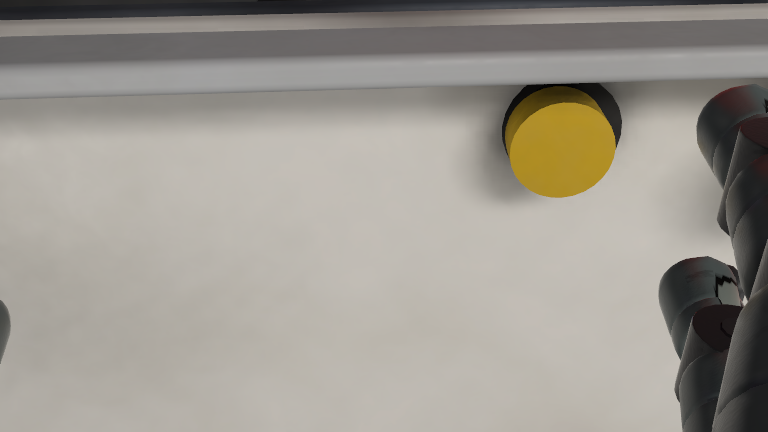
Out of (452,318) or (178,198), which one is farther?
(452,318)

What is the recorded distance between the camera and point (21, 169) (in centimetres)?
72.3

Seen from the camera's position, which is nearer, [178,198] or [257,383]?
[178,198]

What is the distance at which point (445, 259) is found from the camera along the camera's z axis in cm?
81.4

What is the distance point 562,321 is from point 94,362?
22.55 inches

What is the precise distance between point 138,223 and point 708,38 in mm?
590

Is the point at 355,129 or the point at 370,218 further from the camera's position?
the point at 370,218

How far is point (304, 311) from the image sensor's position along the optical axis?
0.837 metres

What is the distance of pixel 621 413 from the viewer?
958mm

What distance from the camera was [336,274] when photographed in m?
0.814

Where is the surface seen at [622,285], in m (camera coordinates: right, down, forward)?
(0.288, 0.084, 0.851)

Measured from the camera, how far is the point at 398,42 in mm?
605

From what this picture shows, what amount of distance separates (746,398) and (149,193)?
0.741 m

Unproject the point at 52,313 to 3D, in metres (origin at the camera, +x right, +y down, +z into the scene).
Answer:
(-0.382, 0.112, 0.812)

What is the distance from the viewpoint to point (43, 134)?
706 mm

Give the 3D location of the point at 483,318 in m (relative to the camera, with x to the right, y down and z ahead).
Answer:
(0.122, 0.125, 0.861)

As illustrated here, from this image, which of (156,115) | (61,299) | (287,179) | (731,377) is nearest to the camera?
(731,377)

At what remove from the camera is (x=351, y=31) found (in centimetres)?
63.6

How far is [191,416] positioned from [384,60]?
56.5 cm

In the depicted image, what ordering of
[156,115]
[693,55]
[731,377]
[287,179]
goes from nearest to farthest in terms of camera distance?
[731,377] < [693,55] < [156,115] < [287,179]

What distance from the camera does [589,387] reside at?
930mm

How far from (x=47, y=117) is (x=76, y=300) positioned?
223 millimetres

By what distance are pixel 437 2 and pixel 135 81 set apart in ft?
2.067
